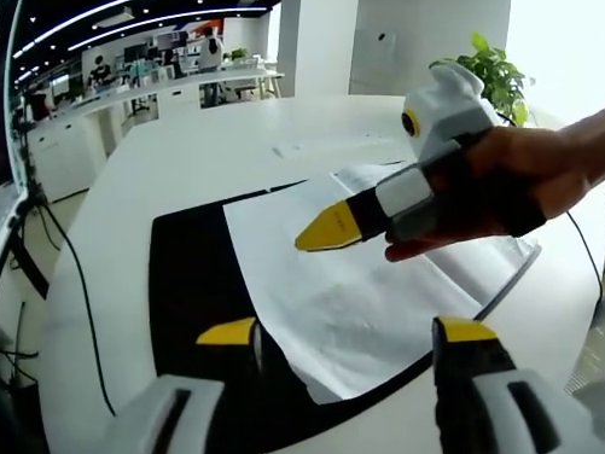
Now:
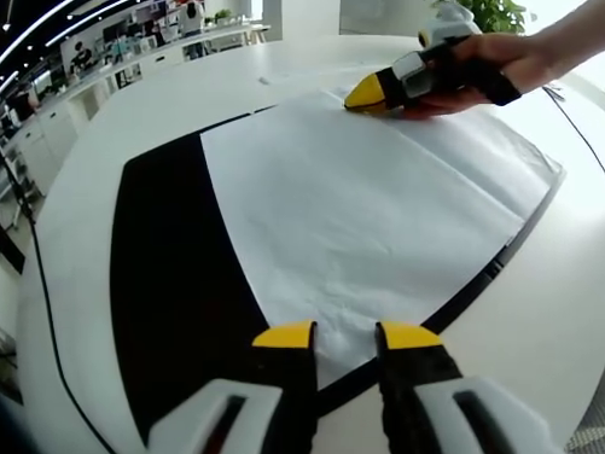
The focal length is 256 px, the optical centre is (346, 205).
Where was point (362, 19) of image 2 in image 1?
[373, 72]
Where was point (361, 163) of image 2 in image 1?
[358, 254]
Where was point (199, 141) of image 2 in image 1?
[223, 213]
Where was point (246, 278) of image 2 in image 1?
[268, 340]
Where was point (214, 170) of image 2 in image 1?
[238, 246]
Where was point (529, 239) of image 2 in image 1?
[488, 319]
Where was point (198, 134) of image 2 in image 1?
[221, 205]
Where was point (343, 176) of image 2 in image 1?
[343, 265]
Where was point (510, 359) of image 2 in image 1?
hidden
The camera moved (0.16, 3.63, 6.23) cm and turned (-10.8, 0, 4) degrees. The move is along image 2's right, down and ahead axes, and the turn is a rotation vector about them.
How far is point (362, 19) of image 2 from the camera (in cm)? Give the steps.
Same point in image 1: (373, 72)
Lens distortion: too large to triangulate
Estimated depth ~ 275.2 cm
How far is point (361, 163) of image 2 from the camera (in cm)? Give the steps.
Same point in image 1: (358, 254)
Lens distortion: small
With the camera's turn undone = (358, 254) rotated by (10.8, 0, -4) degrees = (359, 204)
Parallax in y = 204 - 163 = 41 px
Pixels from centre = 204 - 205 = -1 px
Depth = (focal length * move down - pixels from centre * move ahead) / parallax = (256 * 3.63 - (-1) * 6.23) / 41 = (929.28 - (-6.23)) / 41 = 935.51 / 41 = 22.8 cm
